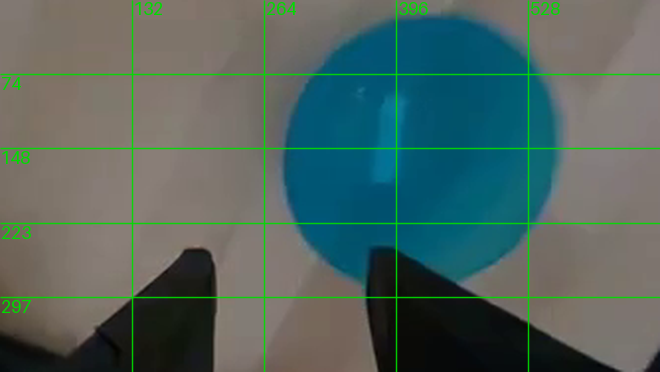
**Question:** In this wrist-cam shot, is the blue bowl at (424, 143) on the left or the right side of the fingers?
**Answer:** right

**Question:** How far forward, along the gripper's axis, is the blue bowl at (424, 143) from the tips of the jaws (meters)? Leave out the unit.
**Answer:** 0.191

